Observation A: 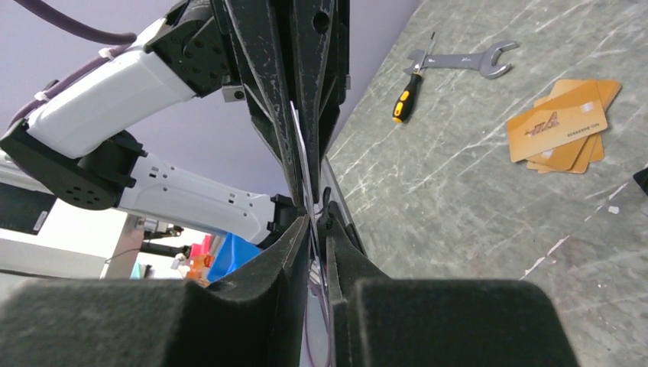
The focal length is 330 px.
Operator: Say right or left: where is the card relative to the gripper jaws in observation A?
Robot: Right
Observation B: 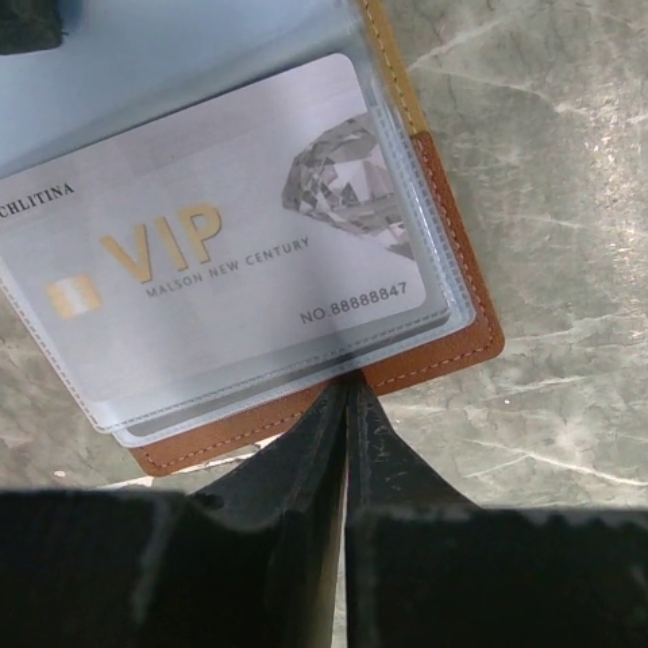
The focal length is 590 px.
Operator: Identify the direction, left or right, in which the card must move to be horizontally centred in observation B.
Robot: Right
